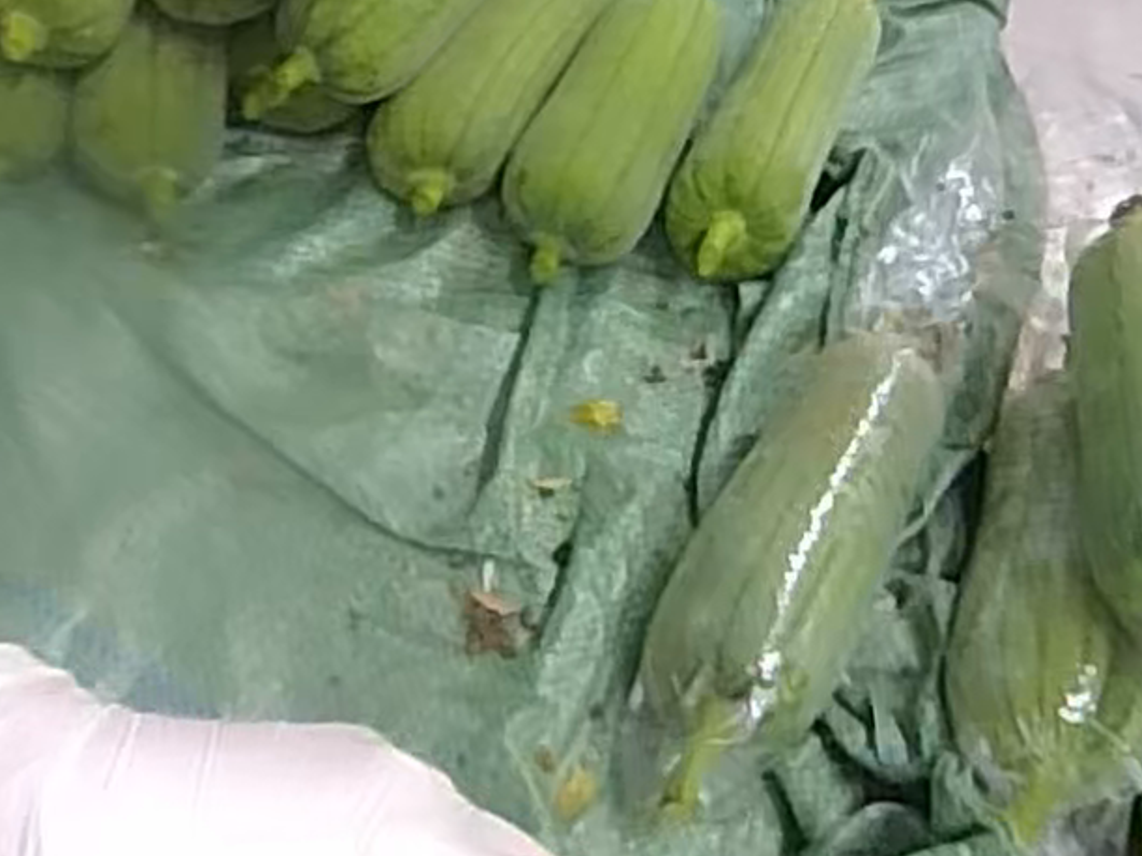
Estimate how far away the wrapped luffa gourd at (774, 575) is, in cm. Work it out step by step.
Endpoints: (899, 336), (661, 813)
Actual span ≈ 19.6 cm
Span in the image = √((899 - 661)² + (813 - 336)²) = 533 px
Focal length ≈ 1410 px
Depth = focal length · actual span / span in the image = 1410 · 19.6 / 533 = 51.8 cm
